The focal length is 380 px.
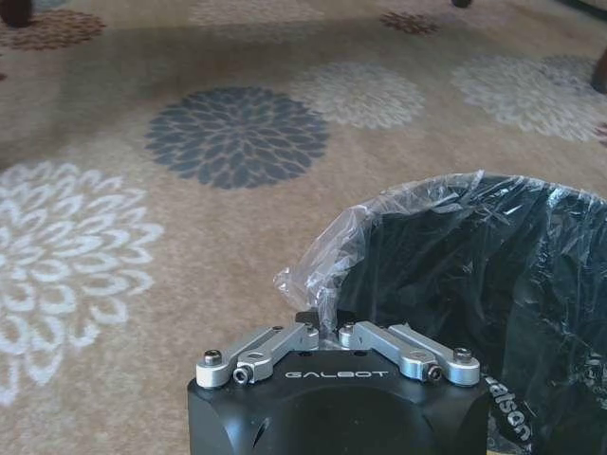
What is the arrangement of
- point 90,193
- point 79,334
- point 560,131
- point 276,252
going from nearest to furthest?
1. point 79,334
2. point 276,252
3. point 90,193
4. point 560,131

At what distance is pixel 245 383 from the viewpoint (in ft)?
0.411

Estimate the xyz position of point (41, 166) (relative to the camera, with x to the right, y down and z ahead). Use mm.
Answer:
(-475, -120, 667)

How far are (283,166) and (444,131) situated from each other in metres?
0.392

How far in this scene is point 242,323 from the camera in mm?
494

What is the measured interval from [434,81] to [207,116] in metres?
0.617

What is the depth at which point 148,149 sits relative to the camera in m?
0.722

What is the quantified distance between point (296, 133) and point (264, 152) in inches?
3.78

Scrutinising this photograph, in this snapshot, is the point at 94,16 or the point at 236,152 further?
the point at 94,16

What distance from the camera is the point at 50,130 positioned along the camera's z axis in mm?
739

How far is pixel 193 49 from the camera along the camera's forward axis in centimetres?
102.7

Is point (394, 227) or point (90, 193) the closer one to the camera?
point (394, 227)

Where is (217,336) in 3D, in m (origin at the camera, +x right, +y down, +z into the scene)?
(-0.112, 0.133, 0.480)

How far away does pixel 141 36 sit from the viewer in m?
1.062

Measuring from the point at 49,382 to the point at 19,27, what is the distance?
1080mm

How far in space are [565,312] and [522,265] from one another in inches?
1.40

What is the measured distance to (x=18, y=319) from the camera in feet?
1.551

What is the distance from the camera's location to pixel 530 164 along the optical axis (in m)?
0.784

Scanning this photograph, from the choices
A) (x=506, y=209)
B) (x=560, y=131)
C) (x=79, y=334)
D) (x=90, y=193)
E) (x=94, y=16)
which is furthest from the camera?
(x=94, y=16)

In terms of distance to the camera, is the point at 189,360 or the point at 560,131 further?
the point at 560,131

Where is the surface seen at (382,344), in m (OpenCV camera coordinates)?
(0.030, 0.044, 0.146)

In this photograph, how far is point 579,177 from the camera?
2.517ft

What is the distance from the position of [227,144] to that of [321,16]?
2.632 ft
